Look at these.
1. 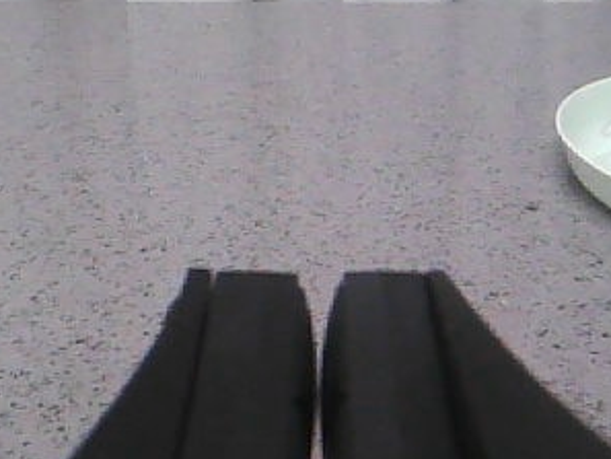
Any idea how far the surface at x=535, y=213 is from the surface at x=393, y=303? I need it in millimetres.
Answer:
~291 mm
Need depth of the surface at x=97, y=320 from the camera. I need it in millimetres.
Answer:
~321 mm
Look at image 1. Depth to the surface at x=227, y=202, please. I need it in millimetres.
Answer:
~398 mm
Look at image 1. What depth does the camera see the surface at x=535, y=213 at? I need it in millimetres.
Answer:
~389 mm
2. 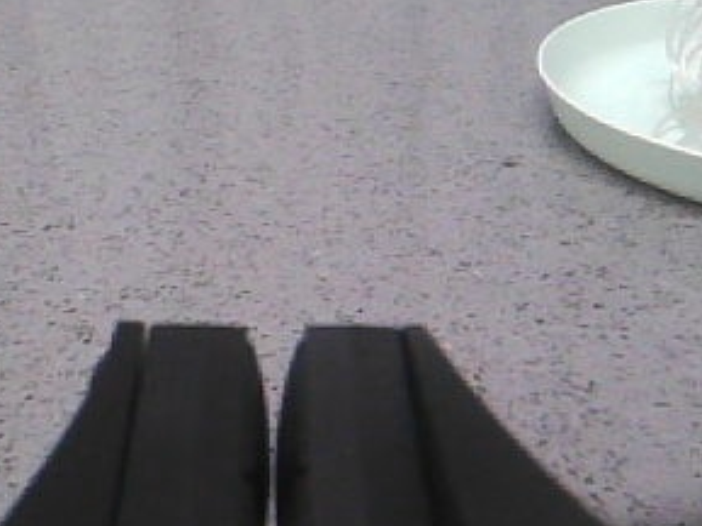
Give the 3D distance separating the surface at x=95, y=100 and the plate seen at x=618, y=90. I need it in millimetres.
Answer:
~196 mm
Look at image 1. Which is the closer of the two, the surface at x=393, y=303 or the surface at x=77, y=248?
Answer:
the surface at x=393, y=303
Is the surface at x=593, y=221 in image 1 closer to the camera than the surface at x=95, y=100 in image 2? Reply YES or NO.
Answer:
YES
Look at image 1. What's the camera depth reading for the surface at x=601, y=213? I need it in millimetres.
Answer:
~388 mm
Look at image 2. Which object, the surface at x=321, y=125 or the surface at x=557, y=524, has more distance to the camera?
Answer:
the surface at x=321, y=125
